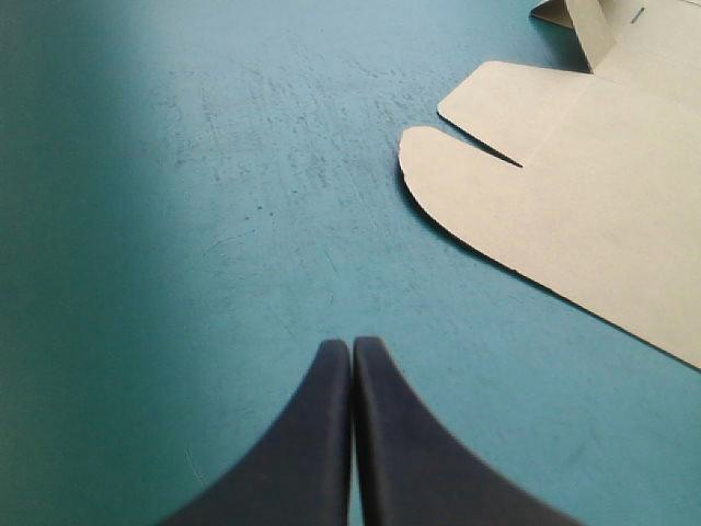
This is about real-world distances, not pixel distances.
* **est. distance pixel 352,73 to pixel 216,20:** 0.171 metres
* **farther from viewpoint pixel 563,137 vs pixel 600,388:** pixel 563,137
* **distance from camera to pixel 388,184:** 0.412 metres
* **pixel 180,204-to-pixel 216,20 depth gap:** 0.196 metres
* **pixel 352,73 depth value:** 0.521 metres
